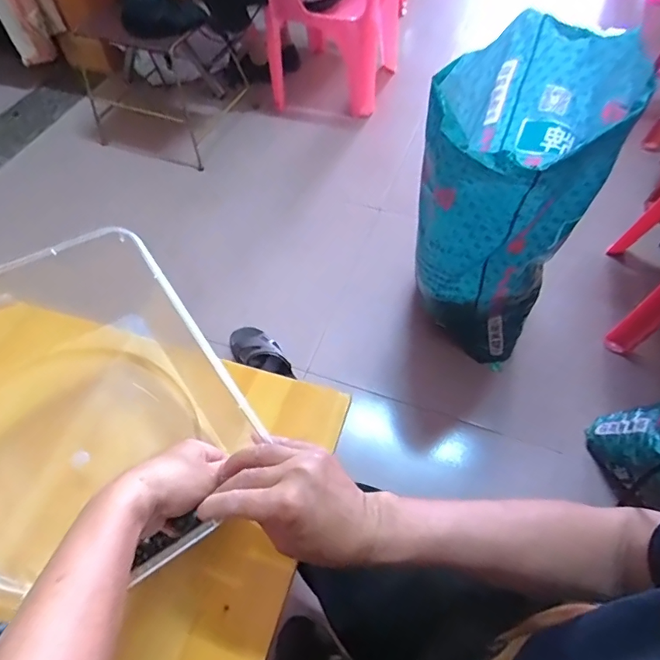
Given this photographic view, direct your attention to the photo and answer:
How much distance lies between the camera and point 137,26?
56.47 inches

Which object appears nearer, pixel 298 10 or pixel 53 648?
pixel 53 648

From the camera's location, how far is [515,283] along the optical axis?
1.00 meters

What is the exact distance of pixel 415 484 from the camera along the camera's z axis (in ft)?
3.66

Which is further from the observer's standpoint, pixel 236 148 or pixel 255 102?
pixel 255 102

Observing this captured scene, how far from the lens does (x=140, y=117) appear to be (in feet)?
5.11

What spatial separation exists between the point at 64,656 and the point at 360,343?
1.61 meters

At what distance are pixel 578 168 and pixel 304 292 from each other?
118.9 cm

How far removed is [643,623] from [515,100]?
0.86 metres

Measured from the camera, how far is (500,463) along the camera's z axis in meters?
1.06

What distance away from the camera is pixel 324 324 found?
6.046 ft

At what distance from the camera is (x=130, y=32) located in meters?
1.45

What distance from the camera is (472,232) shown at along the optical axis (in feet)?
2.65

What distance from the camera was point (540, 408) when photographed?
1.65m

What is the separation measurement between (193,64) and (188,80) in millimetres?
67

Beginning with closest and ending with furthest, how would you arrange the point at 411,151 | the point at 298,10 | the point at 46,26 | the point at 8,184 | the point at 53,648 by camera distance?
the point at 53,648 < the point at 411,151 < the point at 298,10 < the point at 8,184 < the point at 46,26

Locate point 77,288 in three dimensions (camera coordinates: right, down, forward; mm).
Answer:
(-715, -117, 1339)

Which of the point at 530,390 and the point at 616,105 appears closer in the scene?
the point at 616,105

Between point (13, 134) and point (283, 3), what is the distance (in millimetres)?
1073

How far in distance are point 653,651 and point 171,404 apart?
19.22 inches

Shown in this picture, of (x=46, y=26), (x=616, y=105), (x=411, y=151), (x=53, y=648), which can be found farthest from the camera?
(x=46, y=26)

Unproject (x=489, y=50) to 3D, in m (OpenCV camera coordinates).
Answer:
(0.258, -0.450, 0.759)

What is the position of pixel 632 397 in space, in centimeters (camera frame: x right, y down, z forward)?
(100.5, 22.7, 153.4)
